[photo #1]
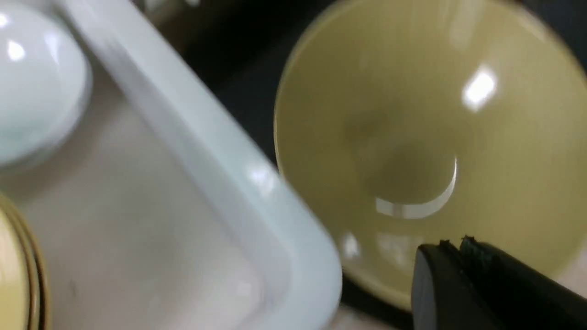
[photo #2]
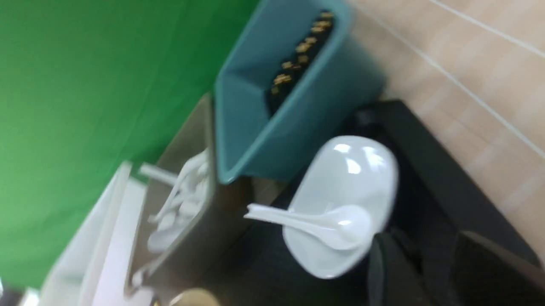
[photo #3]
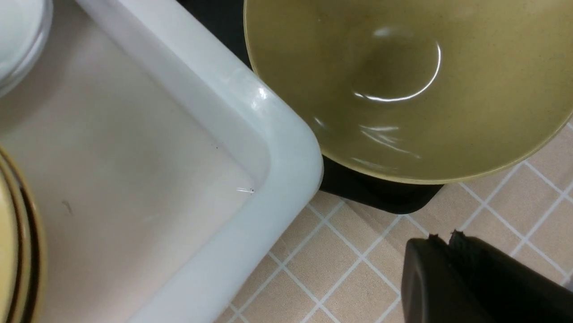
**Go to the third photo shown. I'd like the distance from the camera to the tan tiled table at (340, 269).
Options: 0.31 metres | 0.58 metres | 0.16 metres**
0.31 metres

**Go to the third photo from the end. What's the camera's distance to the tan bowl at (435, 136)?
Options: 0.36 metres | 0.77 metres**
0.36 metres

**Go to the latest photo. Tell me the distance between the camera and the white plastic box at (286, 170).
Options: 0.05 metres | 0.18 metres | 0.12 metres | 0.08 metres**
0.18 metres

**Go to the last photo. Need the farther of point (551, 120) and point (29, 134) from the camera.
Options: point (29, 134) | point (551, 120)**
point (29, 134)

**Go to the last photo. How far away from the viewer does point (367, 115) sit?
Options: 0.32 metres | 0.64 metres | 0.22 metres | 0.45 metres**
0.32 metres

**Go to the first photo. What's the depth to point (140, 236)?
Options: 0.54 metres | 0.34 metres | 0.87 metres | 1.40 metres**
0.34 metres

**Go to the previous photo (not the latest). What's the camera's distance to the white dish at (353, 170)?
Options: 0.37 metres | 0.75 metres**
0.37 metres

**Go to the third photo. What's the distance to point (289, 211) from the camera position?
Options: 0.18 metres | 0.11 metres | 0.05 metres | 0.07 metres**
0.18 metres

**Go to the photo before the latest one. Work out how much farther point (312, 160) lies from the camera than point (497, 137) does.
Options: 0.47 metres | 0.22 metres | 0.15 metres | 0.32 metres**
0.15 metres

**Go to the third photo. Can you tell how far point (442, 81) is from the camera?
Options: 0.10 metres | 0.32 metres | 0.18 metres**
0.32 metres

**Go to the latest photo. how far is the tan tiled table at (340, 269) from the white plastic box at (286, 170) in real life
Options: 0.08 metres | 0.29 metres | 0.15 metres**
0.15 metres

